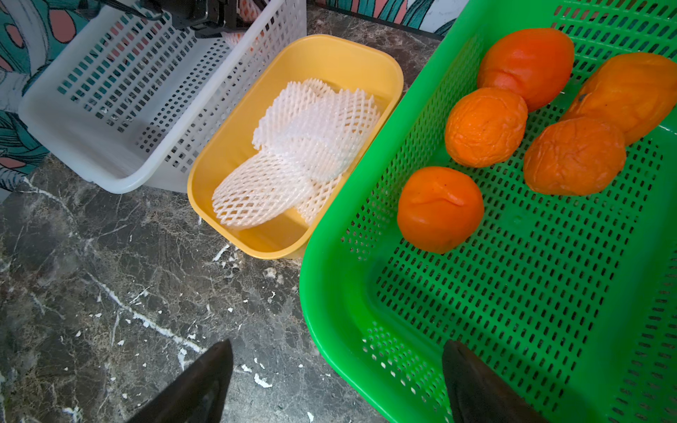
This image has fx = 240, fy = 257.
* **depth reading for pixel (559, 381):** 19 cm.
* **nearer the camera, pixel (400, 144) or pixel (459, 383):** Pixel (459, 383).
* **pixel (495, 152) z-depth:** 21 cm.
* **pixel (252, 100) depth value:** 28 cm.
* **pixel (591, 322) distance to camera:** 20 cm.
* **pixel (389, 198) range from camera:** 22 cm.
* **line length pixel (591, 322) to pixel (559, 381):** 5 cm.
